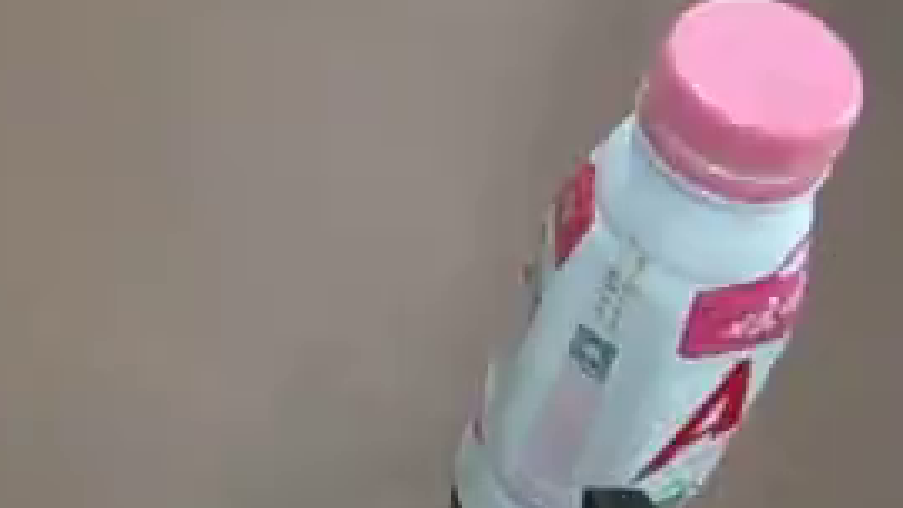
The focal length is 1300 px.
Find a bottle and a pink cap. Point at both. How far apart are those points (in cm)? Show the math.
Bottle: pixel (670, 269), depth ≈ 27.1 cm
Pink cap: pixel (754, 85), depth ≈ 25.0 cm
Gap across the image ≈ 4.0 cm
Depth gap = 27.1 - 25.0 = 2.1 cm
Total distance = √(gap across the image² + depth gap²) = √(4.0² + 2.1²) = 4.5 cm
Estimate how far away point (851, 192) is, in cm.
49.2
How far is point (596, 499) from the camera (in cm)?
13.5
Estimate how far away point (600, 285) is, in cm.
28.5
